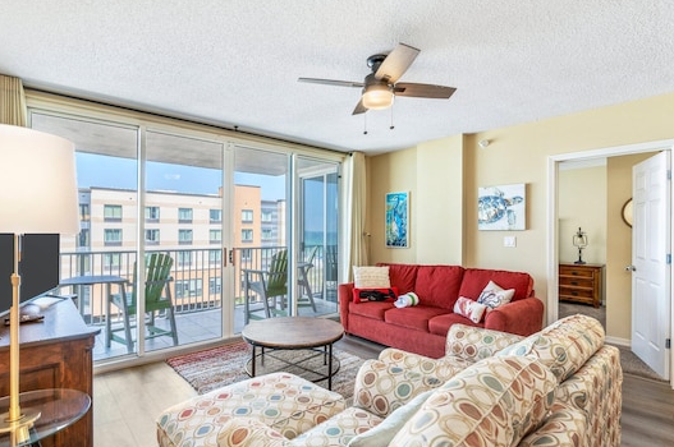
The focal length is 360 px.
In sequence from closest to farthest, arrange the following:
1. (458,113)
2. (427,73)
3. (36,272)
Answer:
(36,272) → (427,73) → (458,113)

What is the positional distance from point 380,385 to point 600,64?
2.63 meters

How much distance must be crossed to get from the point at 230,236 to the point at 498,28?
10.2 ft

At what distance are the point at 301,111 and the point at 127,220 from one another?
2008 millimetres

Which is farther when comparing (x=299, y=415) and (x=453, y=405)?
(x=299, y=415)

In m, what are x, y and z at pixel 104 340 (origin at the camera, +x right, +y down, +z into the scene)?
(-2.46, 1.23, 3.69)

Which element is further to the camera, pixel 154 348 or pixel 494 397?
pixel 154 348

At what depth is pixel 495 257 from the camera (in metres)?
4.21

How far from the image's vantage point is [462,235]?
14.2 ft

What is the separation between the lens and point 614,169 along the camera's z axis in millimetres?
4363

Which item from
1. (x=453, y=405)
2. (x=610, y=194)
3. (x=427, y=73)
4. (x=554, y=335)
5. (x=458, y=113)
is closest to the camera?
(x=453, y=405)

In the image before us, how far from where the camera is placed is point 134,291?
3445 mm

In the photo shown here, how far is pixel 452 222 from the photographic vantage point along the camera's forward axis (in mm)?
4423

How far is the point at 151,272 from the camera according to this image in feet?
11.8

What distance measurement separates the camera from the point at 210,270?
14.2ft

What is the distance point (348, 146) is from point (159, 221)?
8.54ft

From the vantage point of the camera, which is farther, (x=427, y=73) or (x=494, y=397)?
(x=427, y=73)

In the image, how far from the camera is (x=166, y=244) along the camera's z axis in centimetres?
377

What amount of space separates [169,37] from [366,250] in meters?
3.88

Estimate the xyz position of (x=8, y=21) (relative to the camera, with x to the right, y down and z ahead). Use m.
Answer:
(-1.84, -1.13, 1.95)

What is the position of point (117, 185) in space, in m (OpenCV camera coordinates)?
(-2.15, -0.37, 3.43)

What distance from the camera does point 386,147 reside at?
5051 millimetres

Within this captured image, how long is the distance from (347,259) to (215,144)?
7.71 ft
